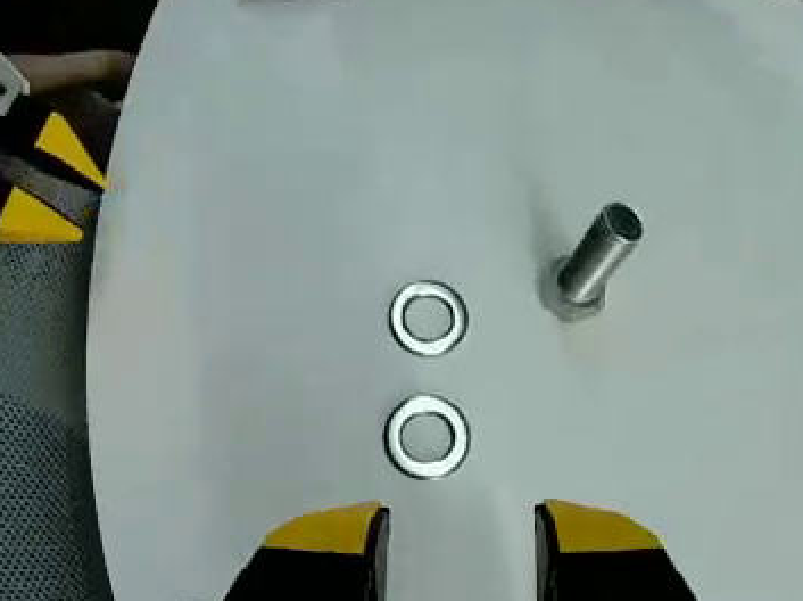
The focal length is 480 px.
Q1. What would the coordinates of the washer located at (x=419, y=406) be in the camera's reference frame (x right, y down, z forward), in centimeters?
A1. (-0.9, 4.7, 20.1)

